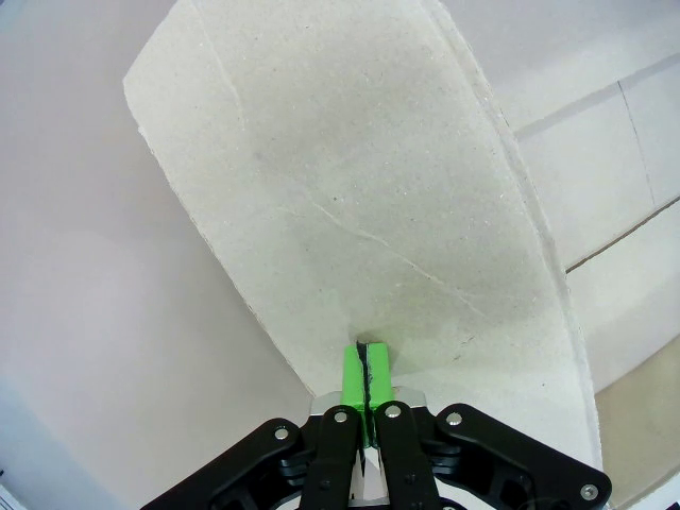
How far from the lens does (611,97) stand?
179 mm

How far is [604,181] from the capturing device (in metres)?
0.196

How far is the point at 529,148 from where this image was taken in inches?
7.61

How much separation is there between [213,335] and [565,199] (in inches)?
9.42

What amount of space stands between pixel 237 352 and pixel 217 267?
0.060 meters

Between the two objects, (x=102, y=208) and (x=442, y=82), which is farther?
(x=102, y=208)

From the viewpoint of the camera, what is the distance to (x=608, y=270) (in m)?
0.215

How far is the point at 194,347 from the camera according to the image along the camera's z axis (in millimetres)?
246

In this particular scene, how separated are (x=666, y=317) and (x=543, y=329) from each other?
0.222 metres

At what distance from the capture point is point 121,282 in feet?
0.761

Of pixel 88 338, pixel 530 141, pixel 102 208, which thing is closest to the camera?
pixel 530 141

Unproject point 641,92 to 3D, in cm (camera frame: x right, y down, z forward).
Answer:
(19.6, -10.8, 17.5)

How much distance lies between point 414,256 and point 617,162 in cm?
17.6

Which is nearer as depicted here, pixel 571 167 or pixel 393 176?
pixel 393 176

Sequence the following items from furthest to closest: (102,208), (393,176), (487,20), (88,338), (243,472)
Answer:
(88,338)
(102,208)
(487,20)
(393,176)
(243,472)

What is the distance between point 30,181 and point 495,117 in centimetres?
29.0

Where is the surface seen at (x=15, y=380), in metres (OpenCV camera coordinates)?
(-0.329, 0.124, 0.277)

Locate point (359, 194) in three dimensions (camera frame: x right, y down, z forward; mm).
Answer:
(7, -21, 123)

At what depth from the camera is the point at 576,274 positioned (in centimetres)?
21.6

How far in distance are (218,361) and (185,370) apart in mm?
29

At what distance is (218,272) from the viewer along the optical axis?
22.7 centimetres

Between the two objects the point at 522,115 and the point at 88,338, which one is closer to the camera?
the point at 522,115

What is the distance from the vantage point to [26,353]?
263mm
